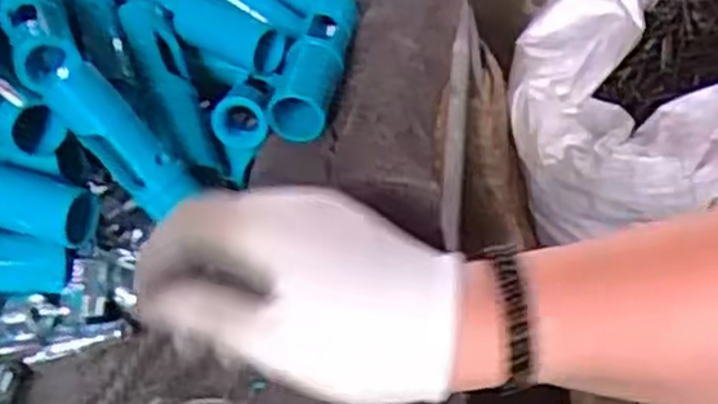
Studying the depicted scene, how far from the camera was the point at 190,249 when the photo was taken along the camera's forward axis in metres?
0.339

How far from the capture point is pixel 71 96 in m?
0.462

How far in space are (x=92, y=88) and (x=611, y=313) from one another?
10.94 inches

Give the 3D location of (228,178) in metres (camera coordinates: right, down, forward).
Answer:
(-0.072, -0.012, 0.530)

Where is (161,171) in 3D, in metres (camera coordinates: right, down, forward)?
(-0.097, -0.014, 0.473)

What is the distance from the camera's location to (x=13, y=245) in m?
0.471

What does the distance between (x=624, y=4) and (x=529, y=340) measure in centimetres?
70.3

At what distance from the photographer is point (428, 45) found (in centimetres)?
57.2

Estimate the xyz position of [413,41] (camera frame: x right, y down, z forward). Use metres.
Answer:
(0.035, -0.097, 0.564)

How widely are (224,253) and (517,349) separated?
11.2 centimetres

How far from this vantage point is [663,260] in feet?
1.124

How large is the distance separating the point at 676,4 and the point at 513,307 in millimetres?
887

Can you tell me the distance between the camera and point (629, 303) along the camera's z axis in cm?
33.2

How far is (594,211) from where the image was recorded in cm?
76.8

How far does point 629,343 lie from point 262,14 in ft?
1.124

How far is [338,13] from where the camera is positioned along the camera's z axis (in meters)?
0.572

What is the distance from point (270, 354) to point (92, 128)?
18.5 centimetres

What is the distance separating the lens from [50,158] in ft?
1.611

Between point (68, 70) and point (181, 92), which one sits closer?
point (68, 70)
